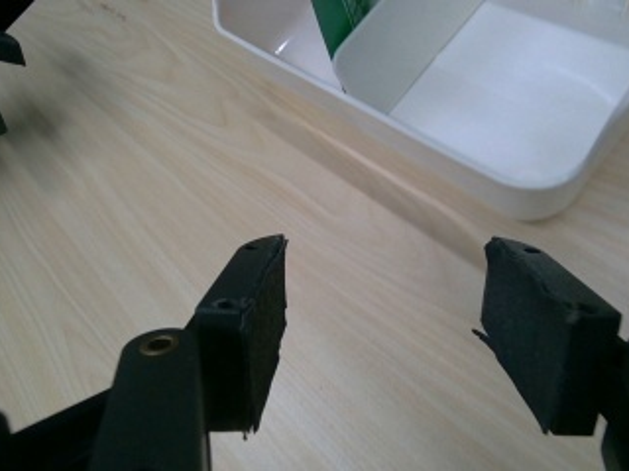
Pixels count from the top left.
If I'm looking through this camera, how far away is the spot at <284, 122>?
about 27.5 centimeters

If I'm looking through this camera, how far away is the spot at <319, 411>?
about 20.0 centimeters

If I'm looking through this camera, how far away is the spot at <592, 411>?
about 7.0 centimeters

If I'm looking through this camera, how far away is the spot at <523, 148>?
about 20.4 centimeters

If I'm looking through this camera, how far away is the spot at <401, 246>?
about 21.3 centimeters

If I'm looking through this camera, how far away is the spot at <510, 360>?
about 8.8 centimeters

